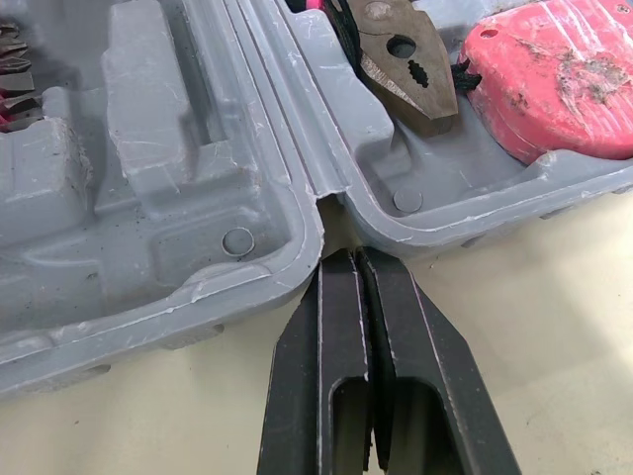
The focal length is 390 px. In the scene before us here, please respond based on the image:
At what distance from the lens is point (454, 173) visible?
10.5 centimetres

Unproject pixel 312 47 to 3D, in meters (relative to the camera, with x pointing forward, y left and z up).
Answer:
(0.112, 0.001, 0.054)

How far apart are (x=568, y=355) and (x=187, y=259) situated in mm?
100

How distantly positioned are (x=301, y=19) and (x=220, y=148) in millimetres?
49

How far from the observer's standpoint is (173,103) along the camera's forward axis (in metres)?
0.10

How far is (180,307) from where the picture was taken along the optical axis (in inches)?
3.05

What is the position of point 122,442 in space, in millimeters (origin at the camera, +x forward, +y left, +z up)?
(85, 44, -47)

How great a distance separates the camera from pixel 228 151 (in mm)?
102

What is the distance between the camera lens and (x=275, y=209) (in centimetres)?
9.2

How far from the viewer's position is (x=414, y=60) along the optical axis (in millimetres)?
110

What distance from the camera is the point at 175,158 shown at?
0.321 feet

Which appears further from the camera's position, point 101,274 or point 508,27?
point 508,27

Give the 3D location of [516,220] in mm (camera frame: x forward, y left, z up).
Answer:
(91, -47, 3)

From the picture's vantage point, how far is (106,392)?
0.09 metres

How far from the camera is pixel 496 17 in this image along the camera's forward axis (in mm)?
118

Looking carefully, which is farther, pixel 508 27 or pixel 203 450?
pixel 508 27

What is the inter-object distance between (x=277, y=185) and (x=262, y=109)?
0.02m

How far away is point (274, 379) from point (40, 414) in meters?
0.06

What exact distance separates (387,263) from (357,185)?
0.02m

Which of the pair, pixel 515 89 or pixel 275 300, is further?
pixel 515 89

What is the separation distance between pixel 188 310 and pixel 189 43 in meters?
0.09
